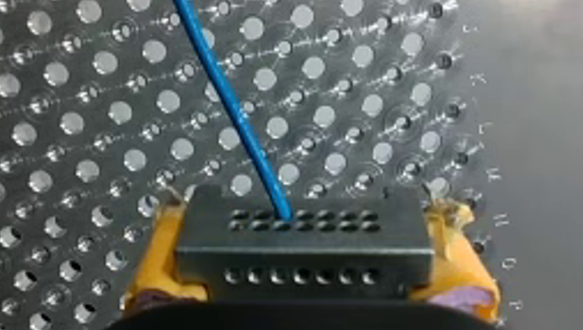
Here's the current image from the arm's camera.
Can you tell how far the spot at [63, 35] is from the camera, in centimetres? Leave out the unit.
27.6

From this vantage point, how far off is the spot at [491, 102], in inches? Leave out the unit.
11.1

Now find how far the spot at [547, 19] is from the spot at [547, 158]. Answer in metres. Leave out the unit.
0.056

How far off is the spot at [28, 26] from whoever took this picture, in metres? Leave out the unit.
0.276

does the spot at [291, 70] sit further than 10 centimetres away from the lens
yes

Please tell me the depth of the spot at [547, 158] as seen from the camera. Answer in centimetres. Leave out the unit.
28.6

